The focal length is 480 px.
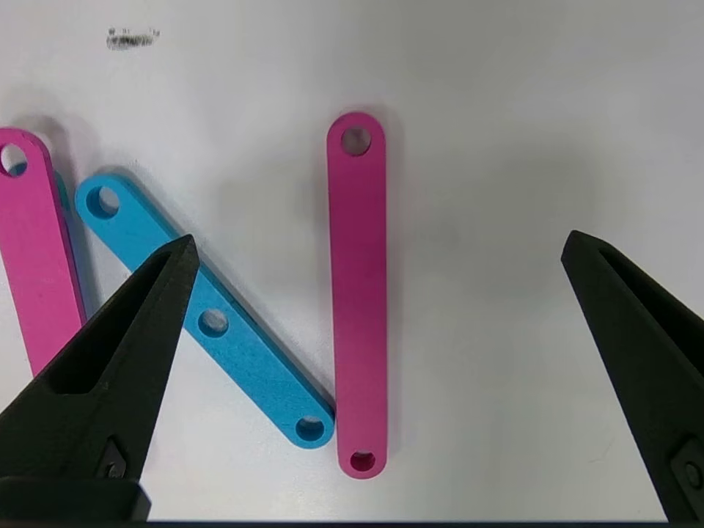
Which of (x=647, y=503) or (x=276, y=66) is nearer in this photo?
(x=276, y=66)

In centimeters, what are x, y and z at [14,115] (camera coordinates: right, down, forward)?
(-10.4, -4.6, 14.4)

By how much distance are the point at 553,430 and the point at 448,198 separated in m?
0.10

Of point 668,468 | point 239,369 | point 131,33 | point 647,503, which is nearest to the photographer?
point 668,468

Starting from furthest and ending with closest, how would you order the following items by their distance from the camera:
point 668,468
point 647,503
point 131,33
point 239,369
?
point 647,503 → point 239,369 → point 131,33 → point 668,468

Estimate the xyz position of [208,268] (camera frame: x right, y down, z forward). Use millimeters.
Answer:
(-48, 1, 158)

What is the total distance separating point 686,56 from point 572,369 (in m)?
0.11

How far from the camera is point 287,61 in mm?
143

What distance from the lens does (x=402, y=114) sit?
0.15 metres

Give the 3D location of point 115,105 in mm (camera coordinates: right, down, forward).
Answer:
(-72, -48, 144)

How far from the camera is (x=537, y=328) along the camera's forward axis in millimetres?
168

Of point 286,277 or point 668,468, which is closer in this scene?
point 668,468

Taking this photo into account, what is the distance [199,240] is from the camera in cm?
15.5

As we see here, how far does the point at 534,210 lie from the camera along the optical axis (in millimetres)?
157

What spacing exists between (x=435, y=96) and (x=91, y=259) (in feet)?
0.40

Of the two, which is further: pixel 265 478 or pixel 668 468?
pixel 265 478

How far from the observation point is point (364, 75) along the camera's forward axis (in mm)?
145

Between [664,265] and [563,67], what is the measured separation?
2.97 inches

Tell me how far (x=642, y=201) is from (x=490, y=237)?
0.05 m

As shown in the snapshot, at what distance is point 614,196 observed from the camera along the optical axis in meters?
0.16

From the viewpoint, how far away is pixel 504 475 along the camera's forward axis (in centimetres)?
18.3

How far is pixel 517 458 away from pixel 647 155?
117 mm

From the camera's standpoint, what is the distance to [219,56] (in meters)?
0.14
